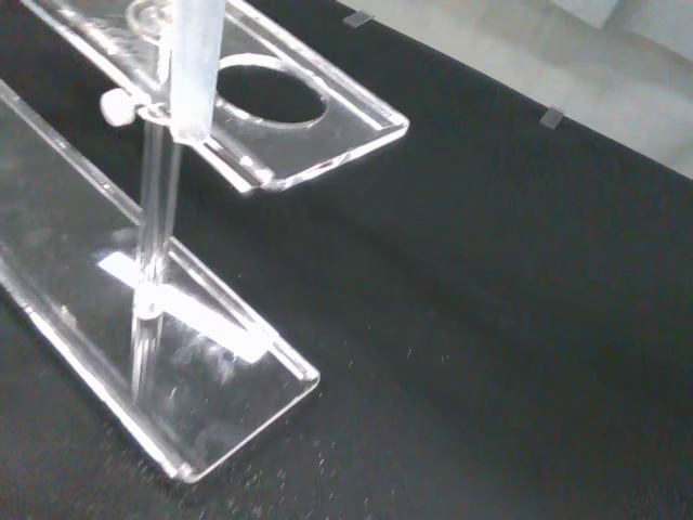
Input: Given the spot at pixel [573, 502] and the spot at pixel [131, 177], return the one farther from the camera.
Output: Looks like the spot at pixel [131, 177].
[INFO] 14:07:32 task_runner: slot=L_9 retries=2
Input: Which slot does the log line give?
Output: Slot L_9
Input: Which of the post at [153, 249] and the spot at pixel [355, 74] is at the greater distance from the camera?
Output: The spot at pixel [355, 74] lies farther out.
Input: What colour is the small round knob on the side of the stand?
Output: The small round knob is white.
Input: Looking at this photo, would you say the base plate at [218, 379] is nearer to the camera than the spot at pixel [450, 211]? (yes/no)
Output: yes
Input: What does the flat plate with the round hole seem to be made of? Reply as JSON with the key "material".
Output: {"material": "clear plastic"}
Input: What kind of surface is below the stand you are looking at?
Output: The stand is over a plain, black surface that looks like a covered tabletop.
